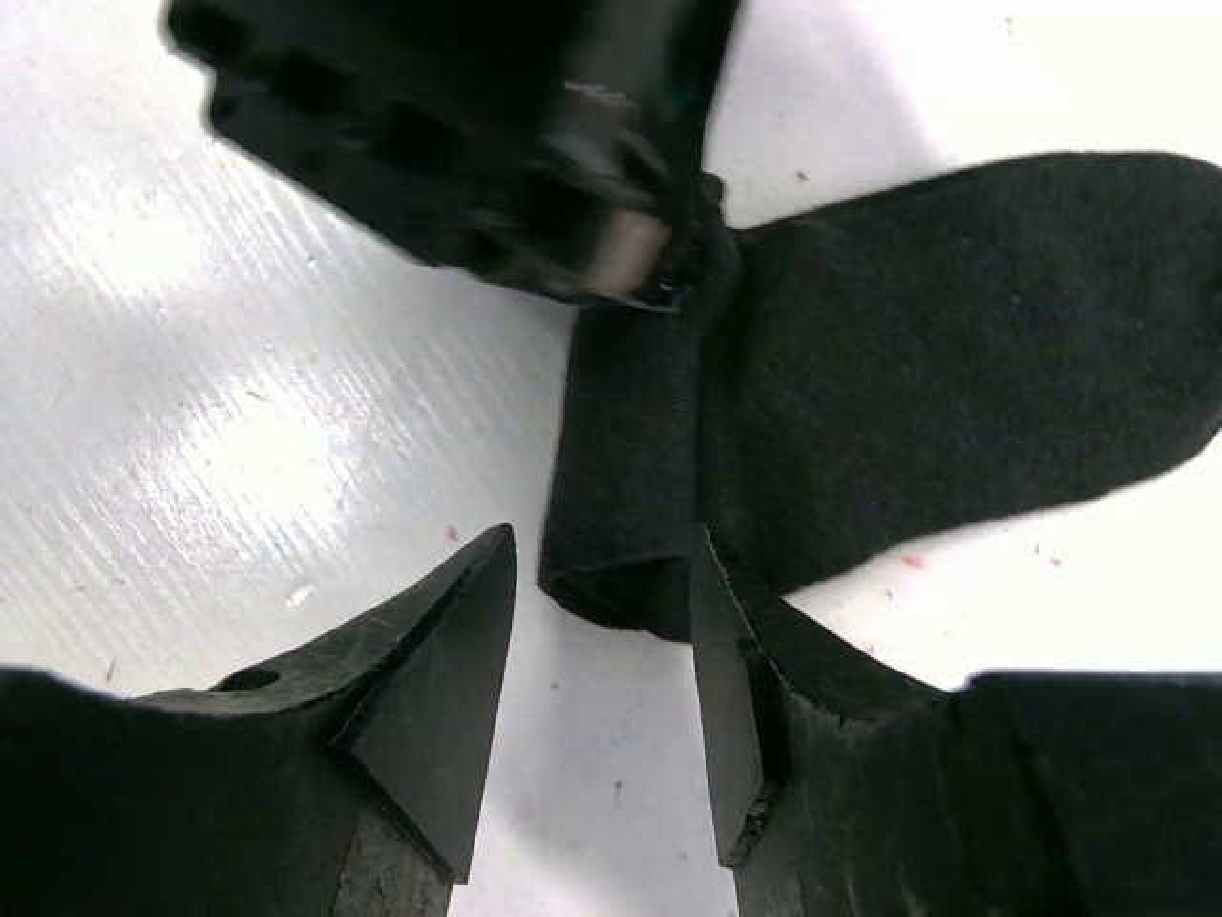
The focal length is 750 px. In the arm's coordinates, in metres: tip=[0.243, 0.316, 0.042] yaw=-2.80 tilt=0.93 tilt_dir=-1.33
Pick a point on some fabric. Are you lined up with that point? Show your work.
Fabric: pixel (986, 342)
Spot straight below the gripper: (592, 542)
Offset right in the image ≈ 0.103 m
Offset up in the image ≈ 0.050 m
Image right, in the arm's axes = (cos(yaw), sin(yaw)) = (cos(-2.80), sin(-2.80)) = (-0.942, -0.335)
Image up, in the arm's axes = (-sin(yaw), cos(yaw)) = (0.335, -0.942)
Move = offset right * image right + offset up * image up = 0.103 * (-0.942, -0.335) + 0.050 * (0.335, -0.942) = (-0.080, -0.082) m
Goal = tip + move = (0.243, 0.316) + (-0.080, -0.082) = (0.163, 0.234) m
Length of the move = sqrt((-0.080)^2 + (-0.082)^2) = 0.115 m
Lined up (within 0.02 m)? 0.115 >= 0.02, so no
